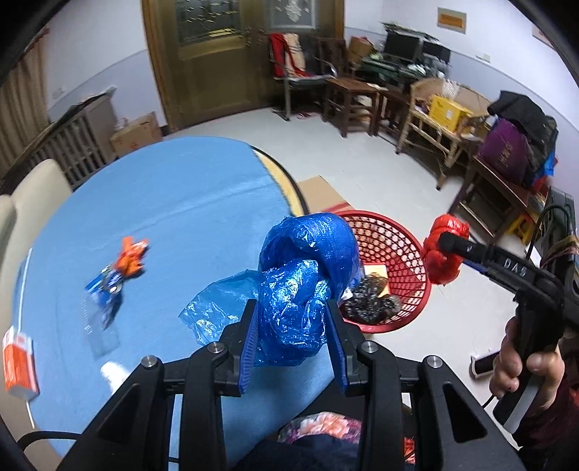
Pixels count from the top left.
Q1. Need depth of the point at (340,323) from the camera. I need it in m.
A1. 0.093 meters

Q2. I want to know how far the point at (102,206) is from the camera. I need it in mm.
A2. 401 millimeters

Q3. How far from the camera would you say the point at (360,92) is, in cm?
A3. 141.6 centimeters

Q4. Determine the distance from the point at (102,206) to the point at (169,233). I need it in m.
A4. 0.284 meters

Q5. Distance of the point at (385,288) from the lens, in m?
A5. 0.403 meters

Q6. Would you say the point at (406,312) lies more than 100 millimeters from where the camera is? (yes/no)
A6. yes

